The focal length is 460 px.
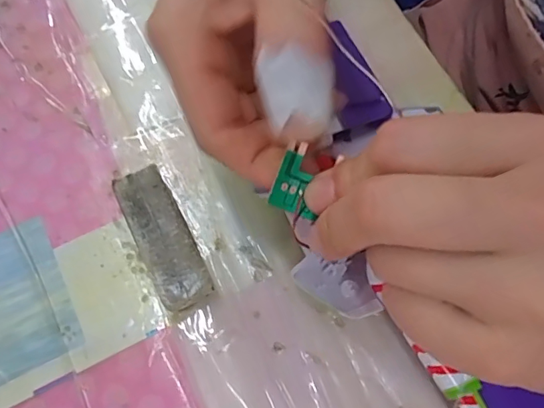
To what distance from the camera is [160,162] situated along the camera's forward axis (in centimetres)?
24.0

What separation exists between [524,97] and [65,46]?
28.0cm

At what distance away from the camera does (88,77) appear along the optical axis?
256 mm

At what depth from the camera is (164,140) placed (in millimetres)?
244

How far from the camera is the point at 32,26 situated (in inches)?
10.42

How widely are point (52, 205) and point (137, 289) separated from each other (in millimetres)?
63

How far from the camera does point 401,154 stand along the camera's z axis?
0.405ft

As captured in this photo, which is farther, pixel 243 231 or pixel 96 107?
pixel 96 107

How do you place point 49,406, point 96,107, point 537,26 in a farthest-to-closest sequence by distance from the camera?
point 96,107, point 537,26, point 49,406

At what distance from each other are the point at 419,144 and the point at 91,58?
0.209 m

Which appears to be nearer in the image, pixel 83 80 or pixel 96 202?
pixel 96 202

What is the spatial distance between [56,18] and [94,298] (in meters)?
0.165

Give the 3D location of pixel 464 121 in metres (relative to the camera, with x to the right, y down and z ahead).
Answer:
(0.052, -0.022, 0.124)

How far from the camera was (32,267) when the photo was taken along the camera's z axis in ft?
0.722

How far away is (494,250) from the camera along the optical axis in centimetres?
10.7

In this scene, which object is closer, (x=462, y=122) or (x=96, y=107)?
(x=462, y=122)

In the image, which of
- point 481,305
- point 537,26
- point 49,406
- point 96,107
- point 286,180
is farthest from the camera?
point 96,107

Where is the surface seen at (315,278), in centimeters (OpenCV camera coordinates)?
(1.9, 3.3, 20.2)

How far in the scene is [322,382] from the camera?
20.4 centimetres

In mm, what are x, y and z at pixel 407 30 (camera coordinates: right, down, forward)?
(81, -104, 275)

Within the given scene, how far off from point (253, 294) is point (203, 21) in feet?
0.405

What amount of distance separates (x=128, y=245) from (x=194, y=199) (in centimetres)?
3.9

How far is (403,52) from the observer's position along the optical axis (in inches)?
10.57
